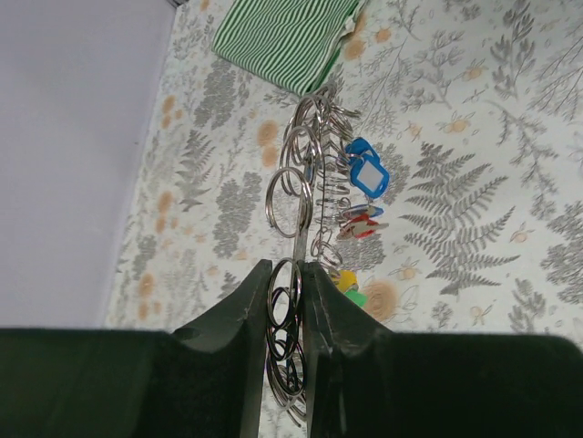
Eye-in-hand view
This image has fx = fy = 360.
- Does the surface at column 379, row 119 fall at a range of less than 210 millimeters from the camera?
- No.
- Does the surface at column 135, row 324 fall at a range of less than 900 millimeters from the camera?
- Yes.
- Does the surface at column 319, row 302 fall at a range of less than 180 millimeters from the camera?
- Yes.
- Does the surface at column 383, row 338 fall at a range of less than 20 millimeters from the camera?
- No.
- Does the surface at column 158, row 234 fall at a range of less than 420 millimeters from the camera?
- No.
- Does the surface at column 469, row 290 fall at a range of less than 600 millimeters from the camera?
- Yes.
